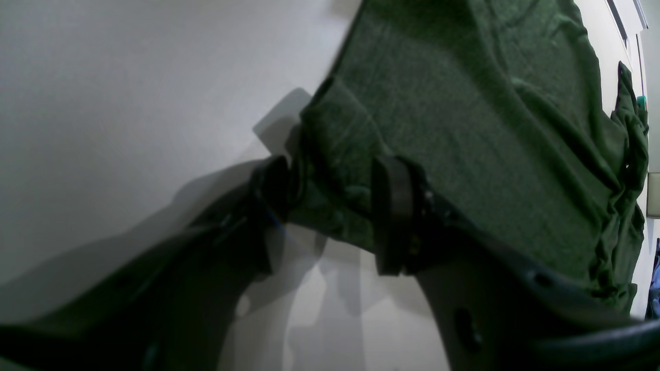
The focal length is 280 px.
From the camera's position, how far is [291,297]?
0.409 ft

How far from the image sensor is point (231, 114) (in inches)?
4.22

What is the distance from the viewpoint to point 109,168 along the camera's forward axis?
0.088m

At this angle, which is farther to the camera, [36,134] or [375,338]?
[375,338]

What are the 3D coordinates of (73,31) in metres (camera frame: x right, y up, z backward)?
(-0.079, 0.048, -0.083)

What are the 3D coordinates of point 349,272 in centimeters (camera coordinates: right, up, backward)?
(0.7, -4.1, -13.8)

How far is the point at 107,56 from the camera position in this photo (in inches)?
3.44

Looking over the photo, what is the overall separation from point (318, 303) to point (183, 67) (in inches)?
4.39

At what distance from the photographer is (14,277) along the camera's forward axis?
7.8cm

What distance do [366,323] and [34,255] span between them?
0.431ft

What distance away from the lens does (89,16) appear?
0.278ft

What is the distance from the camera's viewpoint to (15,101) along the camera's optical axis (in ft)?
0.253

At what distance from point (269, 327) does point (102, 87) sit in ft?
0.352

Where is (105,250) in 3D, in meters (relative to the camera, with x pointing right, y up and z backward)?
(-0.073, -0.020, -0.089)

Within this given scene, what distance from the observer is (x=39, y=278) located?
81 mm

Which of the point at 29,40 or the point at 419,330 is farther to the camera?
the point at 419,330

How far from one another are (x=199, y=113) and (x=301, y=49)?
0.053 meters

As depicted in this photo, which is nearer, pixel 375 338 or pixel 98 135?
pixel 98 135

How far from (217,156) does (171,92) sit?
0.026 metres

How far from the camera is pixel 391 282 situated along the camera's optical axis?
0.503 ft
